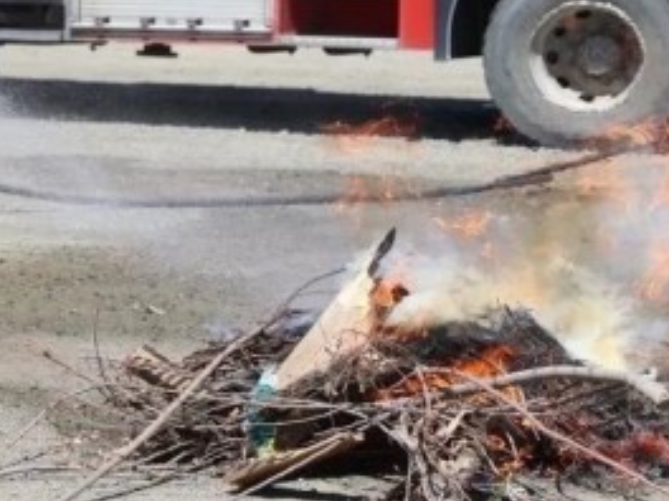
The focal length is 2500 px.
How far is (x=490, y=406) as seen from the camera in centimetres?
640

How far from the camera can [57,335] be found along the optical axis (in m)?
8.28

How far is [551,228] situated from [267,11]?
440 cm

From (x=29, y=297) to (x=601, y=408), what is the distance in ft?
9.71

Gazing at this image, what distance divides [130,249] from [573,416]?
383 cm

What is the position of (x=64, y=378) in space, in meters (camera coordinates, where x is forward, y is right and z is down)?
(7.60, -0.82, 0.39)

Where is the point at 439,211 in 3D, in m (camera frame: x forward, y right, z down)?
(11.20, 0.46, -0.18)

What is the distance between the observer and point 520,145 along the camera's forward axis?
14551mm

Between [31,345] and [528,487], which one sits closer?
[528,487]

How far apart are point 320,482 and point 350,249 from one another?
3.68 metres

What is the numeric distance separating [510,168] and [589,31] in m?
1.17

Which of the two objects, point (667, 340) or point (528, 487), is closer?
point (528, 487)

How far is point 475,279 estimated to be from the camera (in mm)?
7241

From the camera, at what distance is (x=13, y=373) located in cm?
769

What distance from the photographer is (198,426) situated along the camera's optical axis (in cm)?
659

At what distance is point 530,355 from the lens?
6.78m

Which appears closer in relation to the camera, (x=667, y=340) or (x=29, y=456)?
(x=29, y=456)

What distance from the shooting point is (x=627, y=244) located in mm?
10331

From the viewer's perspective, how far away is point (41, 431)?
6.89 meters

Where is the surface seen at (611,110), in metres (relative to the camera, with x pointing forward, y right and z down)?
(14.09, 1.54, -0.78)

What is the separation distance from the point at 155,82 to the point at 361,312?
12.0 metres
